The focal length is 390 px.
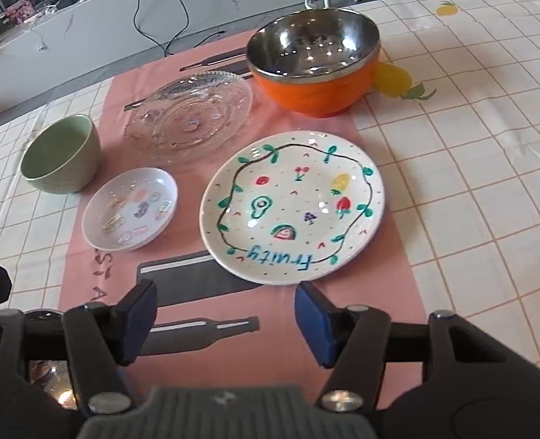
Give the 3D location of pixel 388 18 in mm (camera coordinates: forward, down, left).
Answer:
(454, -256, -160)

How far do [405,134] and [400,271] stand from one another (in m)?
0.135

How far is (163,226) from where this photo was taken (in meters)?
0.321

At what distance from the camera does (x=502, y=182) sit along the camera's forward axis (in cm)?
28.3

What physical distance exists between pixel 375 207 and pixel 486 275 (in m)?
0.097

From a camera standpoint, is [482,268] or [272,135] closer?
[482,268]

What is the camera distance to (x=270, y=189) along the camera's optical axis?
0.328 metres

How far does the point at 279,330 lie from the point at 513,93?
0.322 metres

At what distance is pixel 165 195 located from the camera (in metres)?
0.356

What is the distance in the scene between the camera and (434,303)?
0.247 metres

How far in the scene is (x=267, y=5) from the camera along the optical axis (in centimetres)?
136.1

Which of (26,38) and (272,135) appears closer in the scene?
(272,135)

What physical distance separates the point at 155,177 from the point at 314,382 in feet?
0.771

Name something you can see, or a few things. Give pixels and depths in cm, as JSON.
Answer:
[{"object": "tablecloth", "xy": [498, 176], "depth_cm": 28.7}]

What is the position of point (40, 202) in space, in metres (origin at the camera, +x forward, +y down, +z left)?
(0.405, -0.016, 0.264)

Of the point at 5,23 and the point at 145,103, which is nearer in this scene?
the point at 145,103

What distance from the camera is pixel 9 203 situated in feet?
1.383

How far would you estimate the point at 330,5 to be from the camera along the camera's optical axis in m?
1.105
